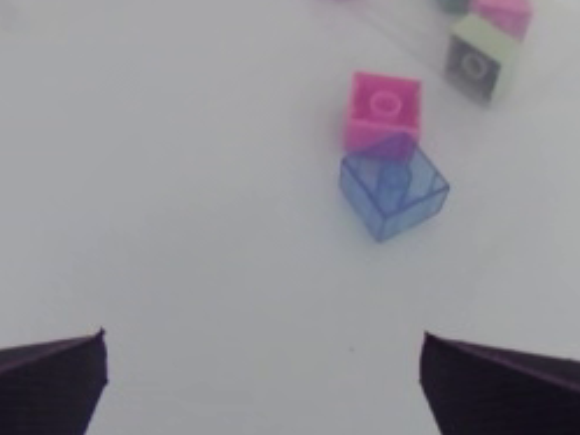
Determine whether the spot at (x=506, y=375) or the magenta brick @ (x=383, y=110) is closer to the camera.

spot at (x=506, y=375)

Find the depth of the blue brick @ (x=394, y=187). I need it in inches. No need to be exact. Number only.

8

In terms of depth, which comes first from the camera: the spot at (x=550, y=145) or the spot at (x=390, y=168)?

spot at (x=390, y=168)

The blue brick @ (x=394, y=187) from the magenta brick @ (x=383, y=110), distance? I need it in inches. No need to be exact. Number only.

2

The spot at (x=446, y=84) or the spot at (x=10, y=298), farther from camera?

spot at (x=446, y=84)

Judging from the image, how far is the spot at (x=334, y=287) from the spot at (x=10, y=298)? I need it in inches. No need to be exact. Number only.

5

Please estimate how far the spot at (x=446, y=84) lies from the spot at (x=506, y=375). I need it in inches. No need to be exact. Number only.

8

